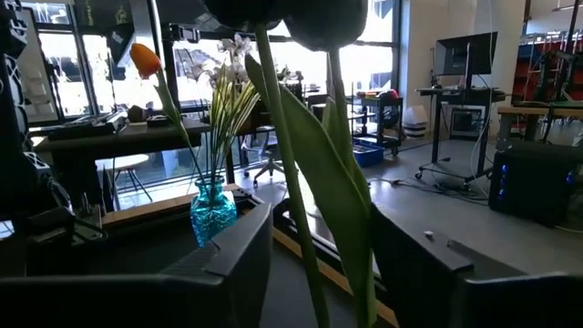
Between the spot at pixel 203,252 and the spot at pixel 29,268, the one that lies farther from the camera is the spot at pixel 29,268.
Looking through the camera, the spot at pixel 414,98 is about 201.1 inches away.
As the crow flies, the spot at pixel 136,40 to the spot at pixel 292,181 is 117.5 inches.
The camera sees the spot at pixel 150,121 at a depth of 38.6 inches.
The spot at pixel 136,40 appears at a camera distance of 99.4 inches.
Behind the spot at pixel 292,181, at a greater camera distance, sits the spot at pixel 15,48, by 13.2 inches.
